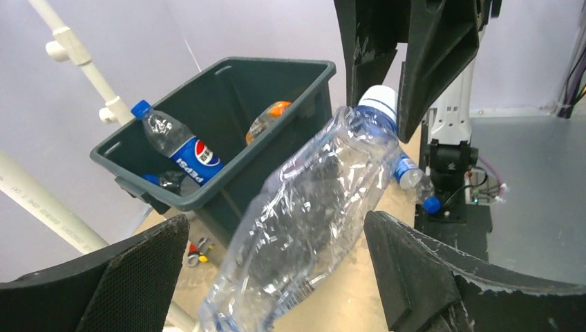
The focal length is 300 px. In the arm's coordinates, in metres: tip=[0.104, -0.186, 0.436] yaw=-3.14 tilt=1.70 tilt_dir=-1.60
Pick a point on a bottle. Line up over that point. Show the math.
Bottle: at (171, 138)
Going straight down, the gripper lands at: (282, 218)
Gap right in the picture ≈ -0.234 m
Gap up in the picture ≈ 0.303 m
Picture right, in the arm's axes = (cos(yaw), sin(yaw)) = (cos(-3.14), sin(-3.14)) = (-1.000, -0.002)
Picture up, in the arm's axes = (-sin(yaw), cos(yaw)) = (0.002, -1.000)
Move = gap right × picture right + gap up × picture up = -0.234 × (-1.000, -0.002) + 0.303 × (0.002, -1.000) = (0.235, -0.303) m
Target = tip + move = (0.104, -0.186) + (0.235, -0.303) = (0.339, -0.489) m
Distance to move = √(0.235² + (-0.303)²) = 0.383 m
Already lined up (within 0.02 m)? 0.383 ≥ 0.02, so no
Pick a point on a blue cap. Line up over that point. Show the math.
Blue cap: at (141, 108)
Going straight down, the gripper lands at: (282, 218)
Gap right in the picture ≈ -0.265 m
Gap up in the picture ≈ 0.323 m
Picture right, in the arm's axes = (cos(yaw), sin(yaw)) = (cos(-3.14), sin(-3.14)) = (-1.000, -0.002)
Picture up, in the arm's axes = (-sin(yaw), cos(yaw)) = (0.002, -1.000)
Move = gap right × picture right + gap up × picture up = -0.265 × (-1.000, -0.002) + 0.323 × (0.002, -1.000) = (0.266, -0.322) m
Target = tip + move = (0.104, -0.186) + (0.266, -0.322) = (0.370, -0.508) m
Distance to move = √(0.266² + (-0.322)²) = 0.418 m
Already lined up (within 0.02 m)? 0.418 ≥ 0.02, so no
